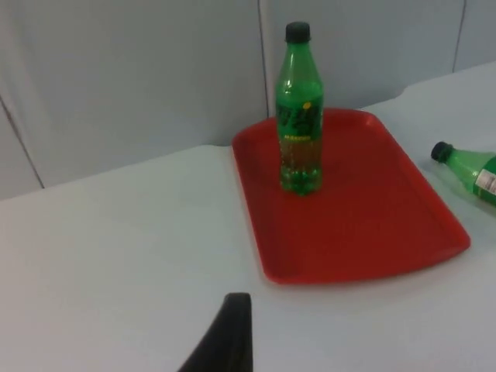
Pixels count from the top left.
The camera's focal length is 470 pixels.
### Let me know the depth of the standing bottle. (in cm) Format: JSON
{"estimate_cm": 60.2}

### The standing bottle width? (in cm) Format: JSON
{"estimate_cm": 6.0}

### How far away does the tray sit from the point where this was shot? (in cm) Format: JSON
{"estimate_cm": 62.8}

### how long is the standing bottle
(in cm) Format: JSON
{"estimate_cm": 23.9}

